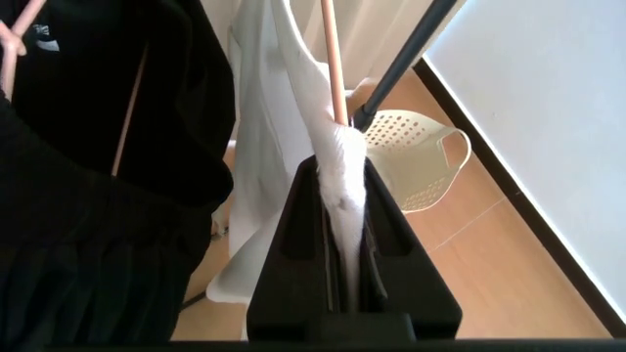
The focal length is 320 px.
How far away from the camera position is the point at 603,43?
3.251 feet

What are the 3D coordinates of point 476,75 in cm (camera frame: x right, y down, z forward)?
(73.2, -43.6, 139.8)

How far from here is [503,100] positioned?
1.338 metres

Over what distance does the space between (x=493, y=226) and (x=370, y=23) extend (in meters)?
1.040

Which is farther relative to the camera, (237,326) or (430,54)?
(430,54)

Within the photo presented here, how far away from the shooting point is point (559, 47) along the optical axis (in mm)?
1093

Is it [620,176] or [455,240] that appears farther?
[455,240]

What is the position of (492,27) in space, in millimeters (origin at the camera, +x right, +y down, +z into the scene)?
(724, -586, 1262)

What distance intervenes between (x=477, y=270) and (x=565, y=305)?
409mm

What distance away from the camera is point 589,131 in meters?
1.106

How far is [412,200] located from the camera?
3.731ft

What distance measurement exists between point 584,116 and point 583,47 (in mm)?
235

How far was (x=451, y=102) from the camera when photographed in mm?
1559

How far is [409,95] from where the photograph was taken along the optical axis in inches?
63.77

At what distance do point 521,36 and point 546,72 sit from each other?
0.537ft

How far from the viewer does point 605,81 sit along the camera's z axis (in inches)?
40.09

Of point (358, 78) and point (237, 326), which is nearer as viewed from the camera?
point (237, 326)

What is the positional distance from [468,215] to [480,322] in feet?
1.451

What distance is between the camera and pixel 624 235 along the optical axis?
113.7 centimetres

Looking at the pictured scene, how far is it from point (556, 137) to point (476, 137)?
34.2 cm

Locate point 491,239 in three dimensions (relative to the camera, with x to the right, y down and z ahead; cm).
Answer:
(80.1, 28.8, 140.3)
